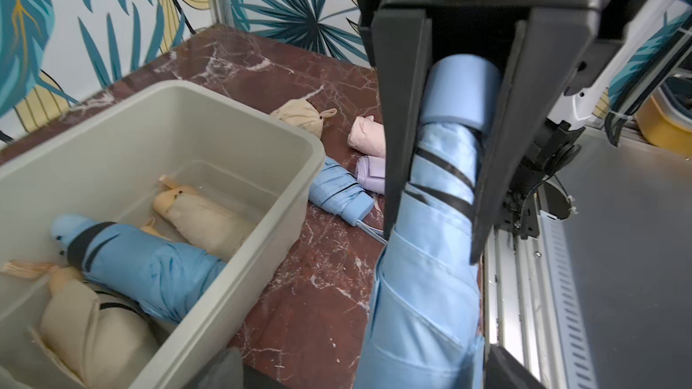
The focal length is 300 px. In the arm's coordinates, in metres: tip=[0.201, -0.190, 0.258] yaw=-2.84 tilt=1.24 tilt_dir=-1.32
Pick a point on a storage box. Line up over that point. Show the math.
Storage box: pixel (180, 130)
Spot straight below the gripper: (360, 358)
Error right in the image: about -0.206 m
Error up in the image: about 0.281 m
Image right, in the arm's axes = (cos(yaw), sin(yaw)) = (cos(-2.84), sin(-2.84)) = (-0.955, -0.297)
Image up, in the arm's axes = (-sin(yaw), cos(yaw)) = (0.297, -0.955)
Move = error right * image right + error up * image up = -0.206 * (-0.955, -0.297) + 0.281 * (0.297, -0.955) = (0.280, -0.207) m
Target = tip + move = (0.201, -0.190) + (0.280, -0.207) = (0.481, -0.397) m
Length of the move = sqrt(0.280^2 + (-0.207)^2) = 0.348 m
Lined up to begin with (within 0.02 m)? 0.348 >= 0.02, so no
